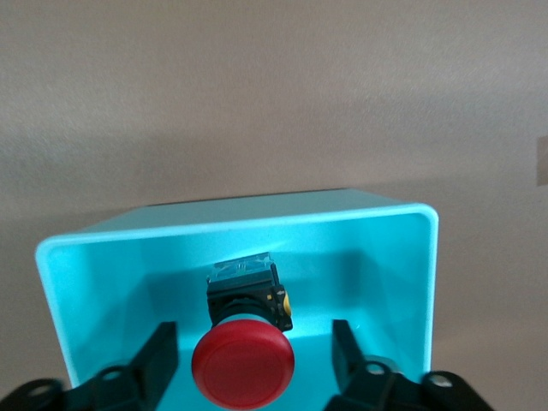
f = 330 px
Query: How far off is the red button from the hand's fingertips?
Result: roughly 49 mm
